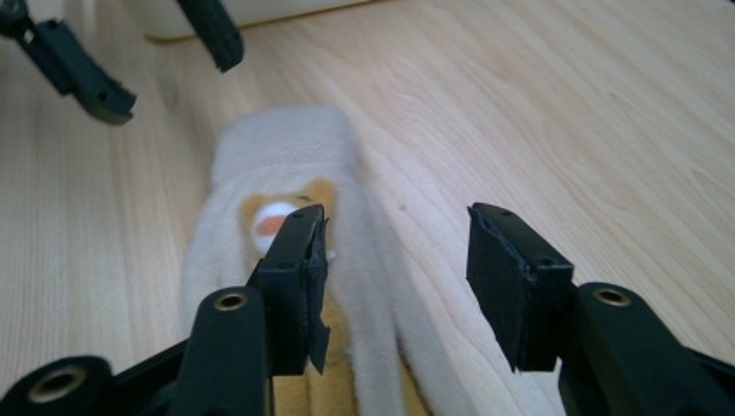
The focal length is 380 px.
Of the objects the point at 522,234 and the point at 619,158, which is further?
the point at 619,158

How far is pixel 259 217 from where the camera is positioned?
15.7 cm

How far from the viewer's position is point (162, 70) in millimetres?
276

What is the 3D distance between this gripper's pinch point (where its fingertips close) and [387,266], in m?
0.067

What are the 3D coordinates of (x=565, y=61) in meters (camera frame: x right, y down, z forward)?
(0.155, -0.114, 0.292)

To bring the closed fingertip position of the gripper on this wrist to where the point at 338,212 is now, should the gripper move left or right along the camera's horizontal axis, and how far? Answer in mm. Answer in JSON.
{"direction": "left", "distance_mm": 21}

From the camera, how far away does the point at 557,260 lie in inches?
2.79

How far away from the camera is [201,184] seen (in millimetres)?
225

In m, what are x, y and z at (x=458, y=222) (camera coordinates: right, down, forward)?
(0.052, 0.009, 0.215)

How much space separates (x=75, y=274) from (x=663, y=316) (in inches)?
11.95

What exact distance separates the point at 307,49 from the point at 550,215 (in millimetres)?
212

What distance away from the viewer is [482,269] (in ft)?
0.299

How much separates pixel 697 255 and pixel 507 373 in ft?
0.440

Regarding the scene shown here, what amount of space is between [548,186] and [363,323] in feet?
0.490

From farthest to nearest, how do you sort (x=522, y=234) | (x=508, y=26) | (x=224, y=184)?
(x=508, y=26)
(x=224, y=184)
(x=522, y=234)

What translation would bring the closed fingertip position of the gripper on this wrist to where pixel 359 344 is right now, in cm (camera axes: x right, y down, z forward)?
(-1.2, 4.8, 3.7)

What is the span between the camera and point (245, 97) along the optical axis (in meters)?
0.263

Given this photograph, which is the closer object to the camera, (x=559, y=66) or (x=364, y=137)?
(x=364, y=137)

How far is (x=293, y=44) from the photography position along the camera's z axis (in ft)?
0.967

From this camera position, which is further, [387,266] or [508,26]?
[508,26]

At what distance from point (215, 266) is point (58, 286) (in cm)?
10.1

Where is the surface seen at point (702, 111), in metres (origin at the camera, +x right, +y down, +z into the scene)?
(0.240, -0.068, 0.267)

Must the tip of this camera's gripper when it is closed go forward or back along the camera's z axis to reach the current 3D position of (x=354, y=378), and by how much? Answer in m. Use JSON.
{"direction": "forward", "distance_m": 0.033}

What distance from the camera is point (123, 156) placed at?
235 millimetres

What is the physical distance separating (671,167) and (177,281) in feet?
0.997

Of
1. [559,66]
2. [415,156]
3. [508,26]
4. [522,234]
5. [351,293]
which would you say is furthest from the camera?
[508,26]

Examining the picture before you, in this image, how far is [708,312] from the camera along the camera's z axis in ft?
0.631
